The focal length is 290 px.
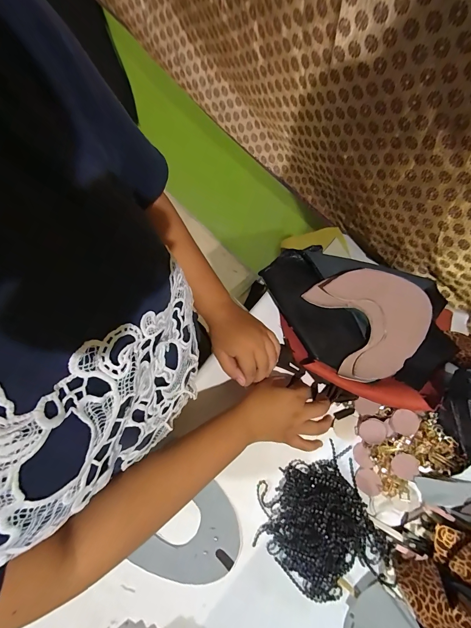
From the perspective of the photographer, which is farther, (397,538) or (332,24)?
(397,538)

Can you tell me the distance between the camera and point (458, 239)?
385mm

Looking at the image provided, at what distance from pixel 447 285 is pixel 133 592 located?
64.3 centimetres

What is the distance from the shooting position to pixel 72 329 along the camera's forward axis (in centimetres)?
17.2

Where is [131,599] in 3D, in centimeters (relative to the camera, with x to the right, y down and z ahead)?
(-13.8, 37.5, 38.7)

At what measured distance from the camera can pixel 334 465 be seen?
423mm

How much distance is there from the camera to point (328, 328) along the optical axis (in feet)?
1.49

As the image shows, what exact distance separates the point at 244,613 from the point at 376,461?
0.867ft

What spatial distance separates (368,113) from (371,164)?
0.07m

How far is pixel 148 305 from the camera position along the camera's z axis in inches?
8.29

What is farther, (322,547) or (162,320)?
(322,547)

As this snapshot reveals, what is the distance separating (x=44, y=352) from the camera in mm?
162

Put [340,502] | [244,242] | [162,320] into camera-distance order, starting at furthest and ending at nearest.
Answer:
[244,242] → [340,502] → [162,320]

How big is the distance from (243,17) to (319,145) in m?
0.20

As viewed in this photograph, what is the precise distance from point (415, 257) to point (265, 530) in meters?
0.47

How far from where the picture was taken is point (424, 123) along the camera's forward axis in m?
0.32

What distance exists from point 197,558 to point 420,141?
1.965ft

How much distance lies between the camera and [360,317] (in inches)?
17.65

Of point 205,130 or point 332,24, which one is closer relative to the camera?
point 332,24

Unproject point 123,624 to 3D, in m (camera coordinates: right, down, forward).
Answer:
(-0.146, 0.404, 0.384)

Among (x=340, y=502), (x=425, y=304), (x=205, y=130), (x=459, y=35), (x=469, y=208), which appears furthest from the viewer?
(x=205, y=130)

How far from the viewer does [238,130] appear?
0.62 metres

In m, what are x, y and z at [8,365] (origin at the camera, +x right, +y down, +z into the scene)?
(-0.115, 0.026, 0.148)
